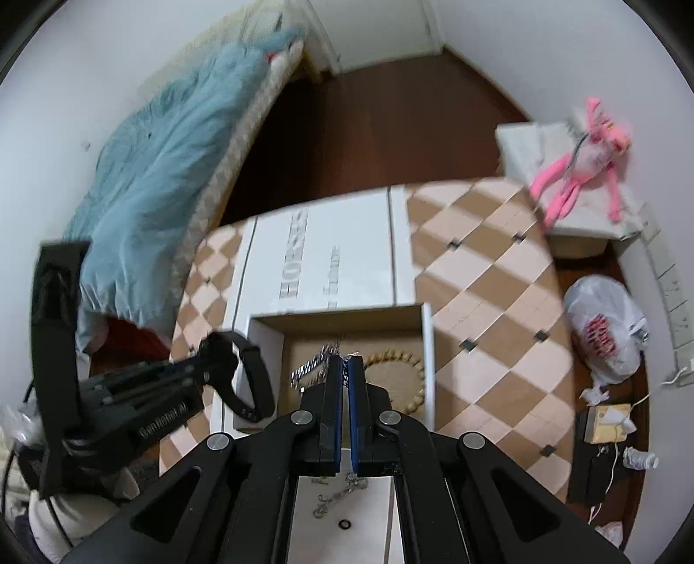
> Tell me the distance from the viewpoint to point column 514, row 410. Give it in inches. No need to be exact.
8in
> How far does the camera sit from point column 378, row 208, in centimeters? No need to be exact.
37cm
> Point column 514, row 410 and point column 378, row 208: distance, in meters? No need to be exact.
0.30m
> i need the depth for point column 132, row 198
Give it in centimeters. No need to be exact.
42cm
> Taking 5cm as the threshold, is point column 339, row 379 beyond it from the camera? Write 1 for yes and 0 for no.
1
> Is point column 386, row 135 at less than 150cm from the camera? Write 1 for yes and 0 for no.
1
